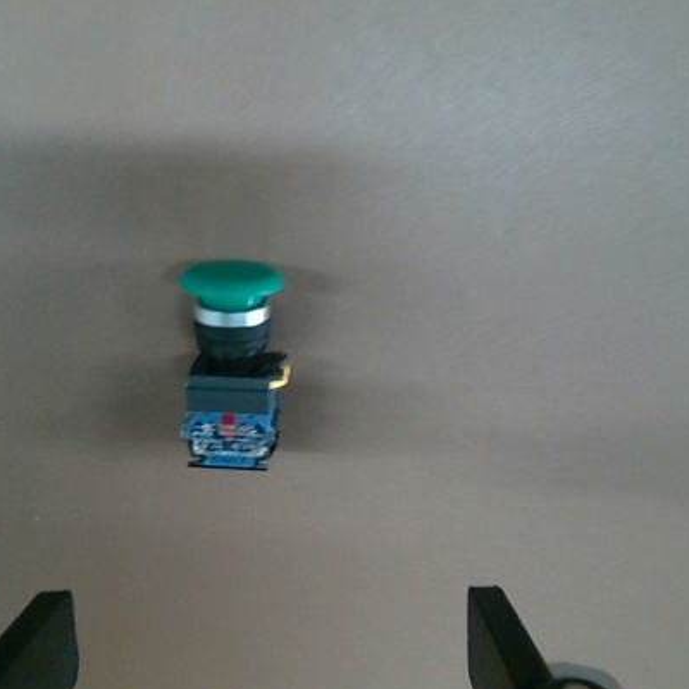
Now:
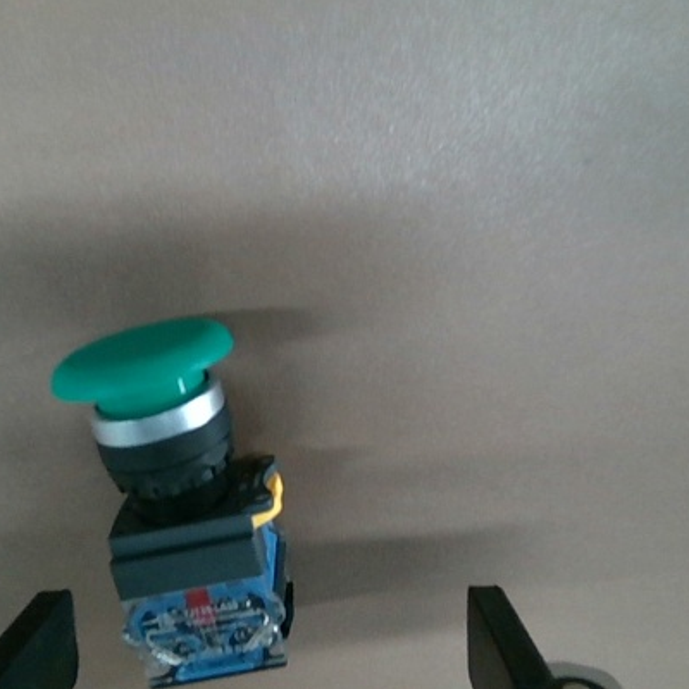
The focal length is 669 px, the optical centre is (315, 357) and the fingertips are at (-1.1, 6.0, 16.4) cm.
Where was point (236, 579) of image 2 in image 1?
[252, 414]
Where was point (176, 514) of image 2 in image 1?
[228, 370]
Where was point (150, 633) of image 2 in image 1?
[196, 433]
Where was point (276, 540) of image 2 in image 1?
[276, 402]
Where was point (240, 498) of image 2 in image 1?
[265, 371]
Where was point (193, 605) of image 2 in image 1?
[225, 423]
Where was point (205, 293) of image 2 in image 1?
[272, 248]
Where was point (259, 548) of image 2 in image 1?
[269, 400]
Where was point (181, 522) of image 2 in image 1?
[230, 375]
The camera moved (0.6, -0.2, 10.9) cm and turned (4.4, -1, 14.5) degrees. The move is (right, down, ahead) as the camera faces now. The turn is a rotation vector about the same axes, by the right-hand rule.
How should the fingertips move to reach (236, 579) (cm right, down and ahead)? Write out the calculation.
Same point in image 1: (252, 414)
Lens distortion: small
Without the rotation = (252, 414) rotated by (-4.4, 1, -14.5) degrees = (286, 478)
Disparity in y = 478 − 579 = -101 px
Pixels from centre = 478 − 357 = 121 px
Depth = (focal length × move down − pixels from centre × move ahead) ÷ disparity = (669 × (-0.2) − 121 × 10.9) ÷ (-101) = (-133.8 − 1318.9) ÷ (-101) = -1452.7 ÷ (-101) = 14.4 cm
Right of the camera = (x − centre x) × depth ÷ focal length = (236 − 315) × 14.4 ÷ 669 = -1.7 cm
Down from the camera = (y − centre y) × depth ÷ focal length = (579 − 357) × 14.4 ÷ 669 = 4.8 cm
From the fingertips = (right, down, depth) − fingertips = (-1.7, 4.8, 14.4) − (-1.1, 6.0, 16.4) = (-0.6, -1.2, -2.0) cm
Between the fingers? maybe
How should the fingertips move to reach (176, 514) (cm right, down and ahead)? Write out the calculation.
Same point in image 1: (228, 370)
Lens distortion: small
Without the rotation = (228, 370) rotated by (-4.4, 1, -14.5) degrees = (252, 441)
Disparity in x = 252 − 176 = 76 px
Pixels from centre = 252 − 315 = -63 px
Depth = (focal length × move right − pixels from centre × move ahead) ÷ disparity = (669 × 0.6 − (-63) × 10.9) ÷ 76 = (401.4 − (-686.7)) ÷ 76 = 1088.1 ÷ 76 = 14.3 cm
Right of the camera = (x − centre x) × depth ÷ focal length = (176 − 315) × 14.3 ÷ 669 = -3.0 cm
Down from the camera = (y − centre y) × depth ÷ focal length = (514 − 357) × 14.3 ÷ 669 = 3.4 cm
From the fingertips = (right, down, depth) − fingertips = (-3.0, 3.4, 14.3) − (-1.1, 6.0, 16.4) = (-1.9, -2.6, -2.1) cm
Between the fingers? no
